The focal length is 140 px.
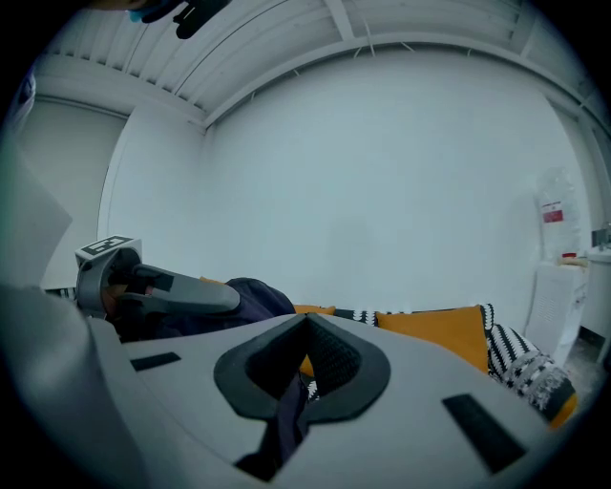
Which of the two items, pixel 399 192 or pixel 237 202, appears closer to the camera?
pixel 399 192

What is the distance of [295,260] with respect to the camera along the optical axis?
940mm

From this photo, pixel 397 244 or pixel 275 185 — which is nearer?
pixel 397 244

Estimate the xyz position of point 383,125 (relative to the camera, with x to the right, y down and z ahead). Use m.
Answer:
(0.487, -0.744, 0.706)

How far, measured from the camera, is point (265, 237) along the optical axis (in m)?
1.048

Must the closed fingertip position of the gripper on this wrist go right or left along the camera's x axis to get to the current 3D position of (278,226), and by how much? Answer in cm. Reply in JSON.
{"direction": "left", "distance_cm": 19.4}

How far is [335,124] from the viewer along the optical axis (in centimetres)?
84.0

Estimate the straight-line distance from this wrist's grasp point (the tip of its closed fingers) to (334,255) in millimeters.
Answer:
746

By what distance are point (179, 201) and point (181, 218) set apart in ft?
0.656

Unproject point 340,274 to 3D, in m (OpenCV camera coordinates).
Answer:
(0.195, 0.188, 0.815)

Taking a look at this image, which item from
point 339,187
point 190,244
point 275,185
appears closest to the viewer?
point 339,187

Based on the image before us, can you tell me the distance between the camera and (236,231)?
1193 mm

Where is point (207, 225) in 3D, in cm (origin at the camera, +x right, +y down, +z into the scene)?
(-109.8, -18.3, 141.2)

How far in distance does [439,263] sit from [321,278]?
66.9 cm

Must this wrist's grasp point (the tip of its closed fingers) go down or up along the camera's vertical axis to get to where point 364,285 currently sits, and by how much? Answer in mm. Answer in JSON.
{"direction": "down", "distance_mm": 186}

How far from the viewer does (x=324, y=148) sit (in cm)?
87.4

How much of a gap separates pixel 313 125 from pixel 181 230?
5.430 feet

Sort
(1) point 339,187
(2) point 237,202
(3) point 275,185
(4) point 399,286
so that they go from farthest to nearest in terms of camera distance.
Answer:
(2) point 237,202, (3) point 275,185, (1) point 339,187, (4) point 399,286

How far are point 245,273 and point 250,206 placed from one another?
0.556 metres

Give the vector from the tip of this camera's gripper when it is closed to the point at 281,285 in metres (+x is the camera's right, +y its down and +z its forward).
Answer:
(-0.174, 0.249, 0.880)

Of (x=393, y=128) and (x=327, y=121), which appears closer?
(x=393, y=128)

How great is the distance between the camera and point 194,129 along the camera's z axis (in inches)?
53.40

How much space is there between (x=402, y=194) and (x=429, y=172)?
0.703 feet

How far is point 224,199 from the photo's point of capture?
128.7cm

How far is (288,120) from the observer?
1.007 meters

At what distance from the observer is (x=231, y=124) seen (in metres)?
1.362

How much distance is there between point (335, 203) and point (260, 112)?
135.3cm
